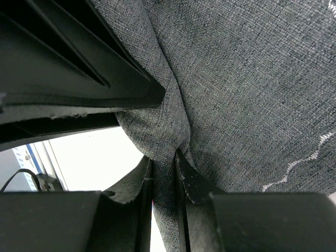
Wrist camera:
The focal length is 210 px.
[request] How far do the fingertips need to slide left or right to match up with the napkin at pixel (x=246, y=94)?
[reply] Probably 4.5 centimeters to the right.
